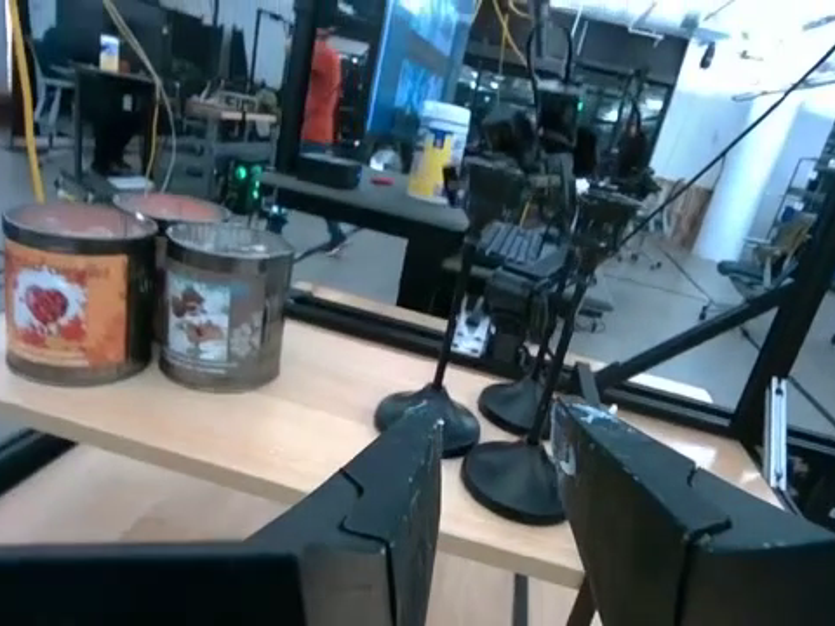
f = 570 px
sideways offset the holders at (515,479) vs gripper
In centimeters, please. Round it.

Close to 3 cm to the right.

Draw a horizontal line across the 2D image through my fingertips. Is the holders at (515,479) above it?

No.

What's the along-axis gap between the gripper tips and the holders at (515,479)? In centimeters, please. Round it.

The holders at (515,479) is 16 cm ahead.

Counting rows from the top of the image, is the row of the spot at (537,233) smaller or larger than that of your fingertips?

The row number is smaller for the spot at (537,233).

